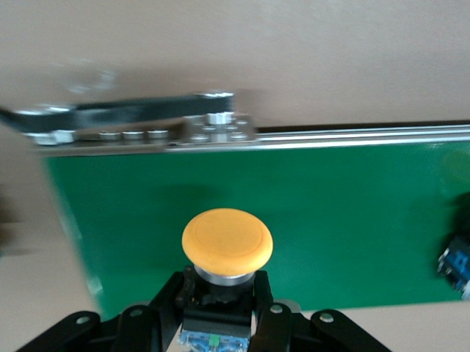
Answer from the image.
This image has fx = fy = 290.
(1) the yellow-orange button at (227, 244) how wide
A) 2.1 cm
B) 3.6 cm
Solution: B) 3.6 cm
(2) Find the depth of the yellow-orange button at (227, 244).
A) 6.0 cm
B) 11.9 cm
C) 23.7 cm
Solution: B) 11.9 cm
